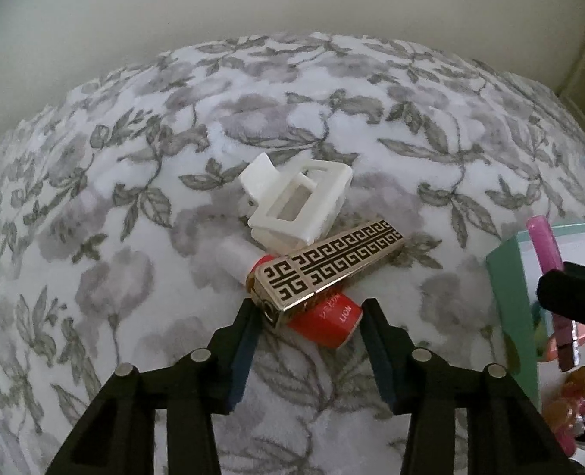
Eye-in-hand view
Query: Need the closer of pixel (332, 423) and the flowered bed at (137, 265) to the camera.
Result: pixel (332, 423)
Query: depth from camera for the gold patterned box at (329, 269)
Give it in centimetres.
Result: 10.4
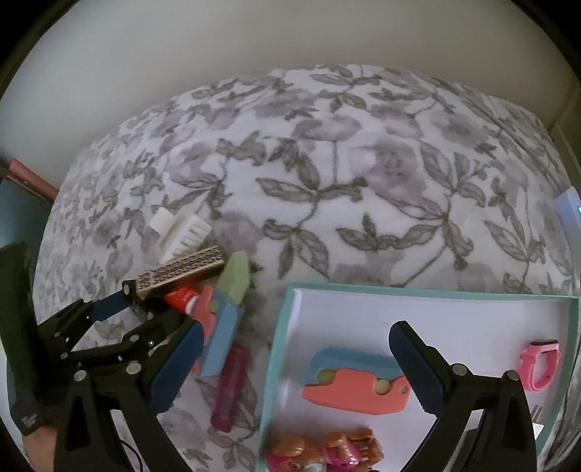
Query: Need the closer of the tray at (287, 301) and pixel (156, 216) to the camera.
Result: tray at (287, 301)
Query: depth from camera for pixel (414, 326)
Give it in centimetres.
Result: 13.8
